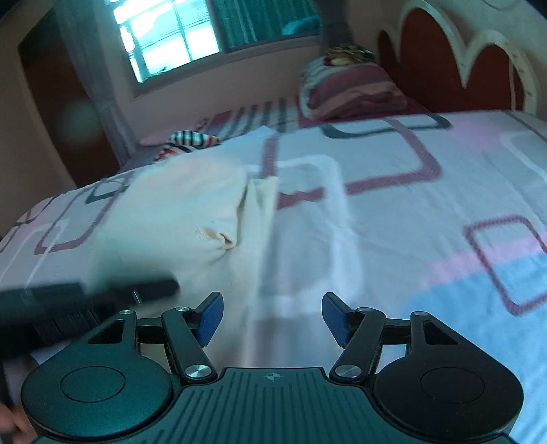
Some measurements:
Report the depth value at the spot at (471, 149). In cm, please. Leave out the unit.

28.4

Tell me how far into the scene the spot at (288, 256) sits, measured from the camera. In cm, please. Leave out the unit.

23.4

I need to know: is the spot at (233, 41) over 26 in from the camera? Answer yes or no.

yes

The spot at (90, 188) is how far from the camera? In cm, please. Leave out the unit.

55.0

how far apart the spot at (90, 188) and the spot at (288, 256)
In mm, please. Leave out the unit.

617

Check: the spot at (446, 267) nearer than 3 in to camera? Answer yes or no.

no

